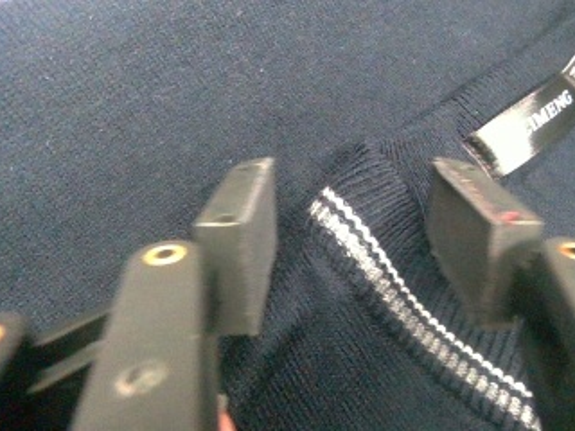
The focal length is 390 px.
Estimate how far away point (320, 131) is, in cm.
10.9
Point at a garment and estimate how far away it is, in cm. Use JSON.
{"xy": [92, 169], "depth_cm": 9.0}
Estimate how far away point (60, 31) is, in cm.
9.4
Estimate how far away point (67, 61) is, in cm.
9.3
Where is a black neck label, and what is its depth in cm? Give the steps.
Location: (543, 117)
Edge pixels: (524, 98), (556, 140)
Apparent span = √((556 − 524)² + (140 − 98)²) = 53 px
Physical span ≈ 1.8 cm
Distance from the camera = focal length × physical span ÷ apparent span = 390 × 1.8 ÷ 53 = 13.2 cm
